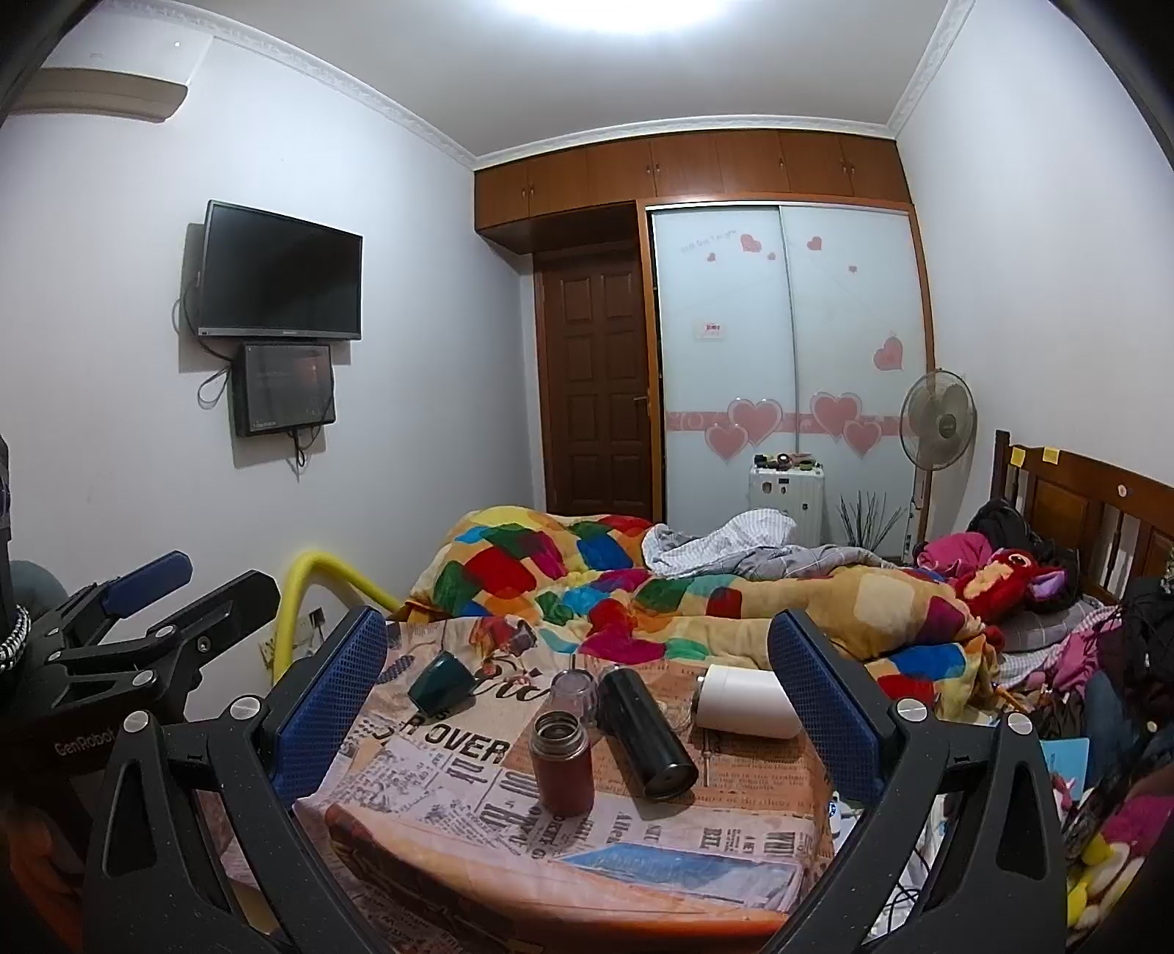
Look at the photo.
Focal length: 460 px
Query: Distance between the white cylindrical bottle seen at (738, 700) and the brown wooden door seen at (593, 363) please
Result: Roughly 2.797 metres.
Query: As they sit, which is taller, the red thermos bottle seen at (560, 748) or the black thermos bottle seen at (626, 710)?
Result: The red thermos bottle is taller.
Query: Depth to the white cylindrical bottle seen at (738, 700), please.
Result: The depth is 0.461 metres.
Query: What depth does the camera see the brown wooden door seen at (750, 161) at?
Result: Close to 1.830 metres.
